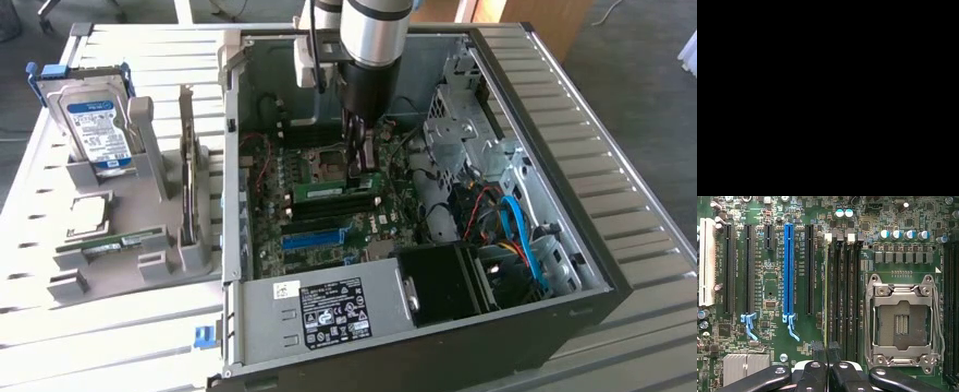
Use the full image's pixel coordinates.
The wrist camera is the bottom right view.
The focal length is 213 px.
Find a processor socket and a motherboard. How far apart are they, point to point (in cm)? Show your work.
Processor socket: pixel (904, 322), depth ≈ 21.8 cm
Motherboard: pixel (777, 202), depth ≈ 22.1 cm
Gap in the image plane ≈ 18.1 cm
Depth gap = 22.1 - 21.8 = 0.3 cm
Total distance = sqrt(gap in the image plane^2 + depth gap^2) = sqrt(18.1^2 + 0.3^2) = 18.1 cm
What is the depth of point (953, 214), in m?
0.221
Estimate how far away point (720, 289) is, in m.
0.215
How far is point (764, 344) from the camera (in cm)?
21.9
